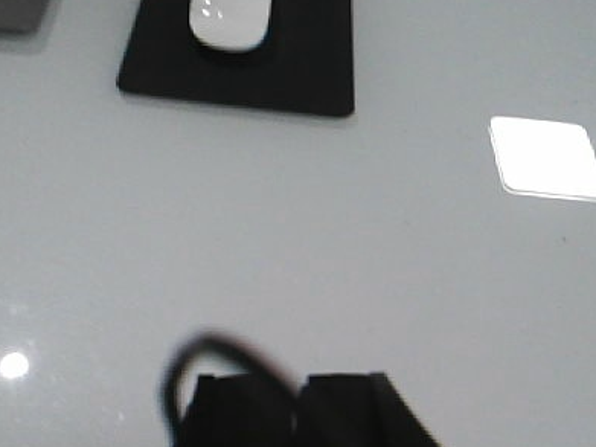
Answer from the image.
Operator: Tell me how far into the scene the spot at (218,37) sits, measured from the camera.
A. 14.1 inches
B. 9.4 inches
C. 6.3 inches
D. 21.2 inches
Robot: D. 21.2 inches
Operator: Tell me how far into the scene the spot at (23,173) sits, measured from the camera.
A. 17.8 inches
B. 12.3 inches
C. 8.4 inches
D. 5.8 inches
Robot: A. 17.8 inches
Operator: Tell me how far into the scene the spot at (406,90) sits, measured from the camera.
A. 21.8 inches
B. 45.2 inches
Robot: A. 21.8 inches
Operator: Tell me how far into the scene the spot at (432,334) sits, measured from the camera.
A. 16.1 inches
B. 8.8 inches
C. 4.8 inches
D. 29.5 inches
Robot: A. 16.1 inches
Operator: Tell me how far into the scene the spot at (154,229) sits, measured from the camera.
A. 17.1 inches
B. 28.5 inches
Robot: A. 17.1 inches
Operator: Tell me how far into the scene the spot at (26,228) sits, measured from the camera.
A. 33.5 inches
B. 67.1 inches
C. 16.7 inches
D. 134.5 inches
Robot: C. 16.7 inches
